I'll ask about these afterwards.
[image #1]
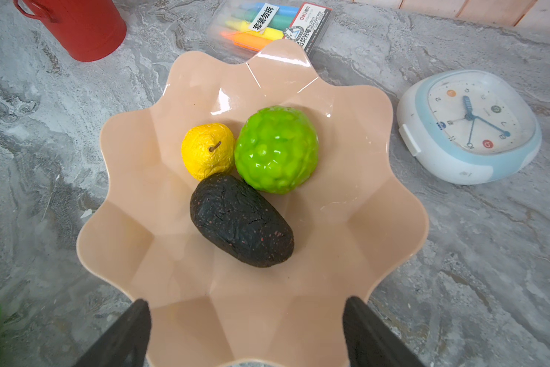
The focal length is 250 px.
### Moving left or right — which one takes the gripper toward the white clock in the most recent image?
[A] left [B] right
[B] right

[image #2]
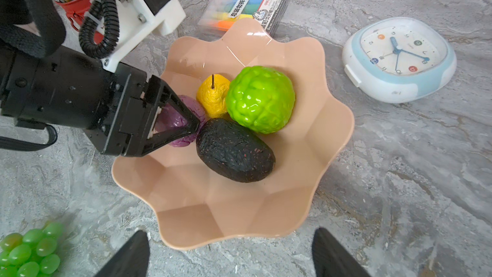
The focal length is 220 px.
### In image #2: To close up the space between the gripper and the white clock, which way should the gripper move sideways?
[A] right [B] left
[A] right

